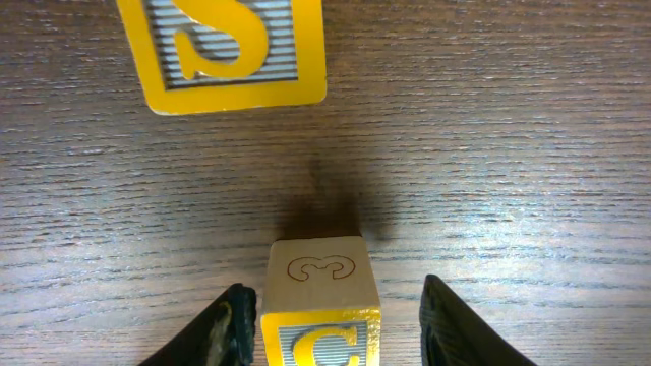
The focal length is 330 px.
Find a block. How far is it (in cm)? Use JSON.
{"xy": [321, 316], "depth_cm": 8.1}
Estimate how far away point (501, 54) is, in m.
0.085
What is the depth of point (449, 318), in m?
0.077
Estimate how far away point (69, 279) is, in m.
0.110
